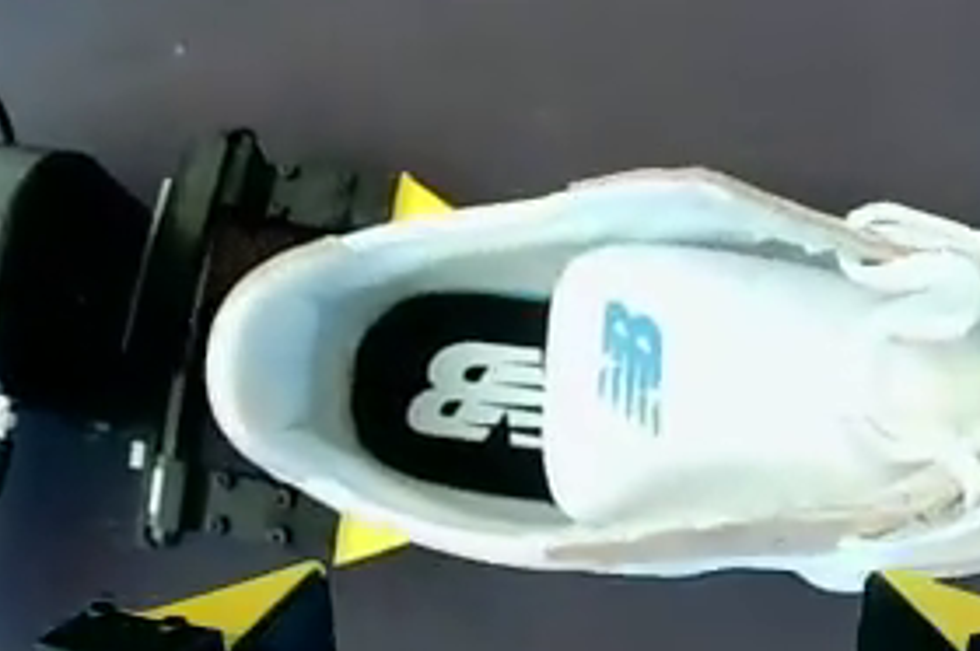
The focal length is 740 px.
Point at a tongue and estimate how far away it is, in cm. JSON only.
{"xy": [715, 376], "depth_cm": 15.4}
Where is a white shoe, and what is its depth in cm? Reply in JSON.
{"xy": [638, 376], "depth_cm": 15.4}
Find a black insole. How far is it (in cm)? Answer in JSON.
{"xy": [446, 397], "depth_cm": 21.2}
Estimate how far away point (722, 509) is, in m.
0.153
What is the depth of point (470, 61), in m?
0.267
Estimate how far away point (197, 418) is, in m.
0.199
